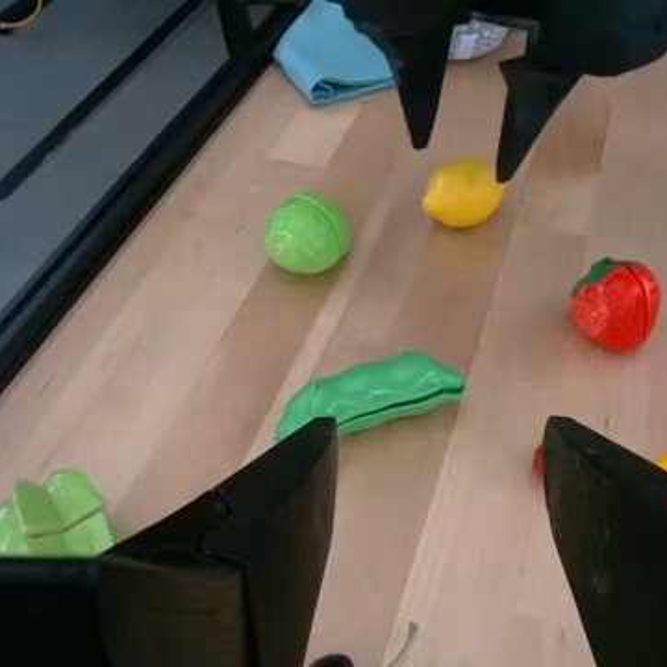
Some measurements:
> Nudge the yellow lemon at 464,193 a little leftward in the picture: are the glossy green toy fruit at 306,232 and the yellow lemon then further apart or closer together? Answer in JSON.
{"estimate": "closer together"}
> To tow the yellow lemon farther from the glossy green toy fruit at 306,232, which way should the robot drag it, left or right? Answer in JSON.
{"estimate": "right"}
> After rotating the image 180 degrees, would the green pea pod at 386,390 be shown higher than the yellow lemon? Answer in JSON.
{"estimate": "yes"}
